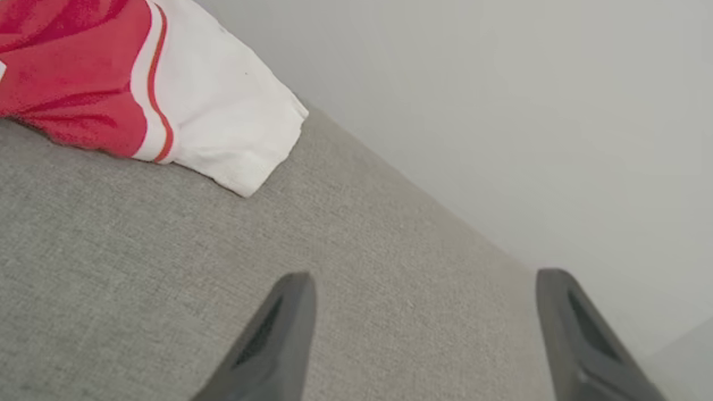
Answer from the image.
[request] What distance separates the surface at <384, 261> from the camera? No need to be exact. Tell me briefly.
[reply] 32 cm or so.
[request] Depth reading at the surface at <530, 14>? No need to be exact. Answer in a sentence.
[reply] The camera is 53 cm from the surface at <530, 14>.
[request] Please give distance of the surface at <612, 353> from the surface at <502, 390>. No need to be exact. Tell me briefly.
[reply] About 25 cm.
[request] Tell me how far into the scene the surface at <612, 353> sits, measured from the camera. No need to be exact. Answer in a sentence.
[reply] The depth is 7 cm.
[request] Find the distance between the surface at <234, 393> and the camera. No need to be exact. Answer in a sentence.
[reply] I'd say 8 cm.
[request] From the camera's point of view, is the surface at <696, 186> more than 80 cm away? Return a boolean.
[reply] False
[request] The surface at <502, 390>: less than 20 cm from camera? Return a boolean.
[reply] False
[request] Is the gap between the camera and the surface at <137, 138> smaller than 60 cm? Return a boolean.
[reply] True
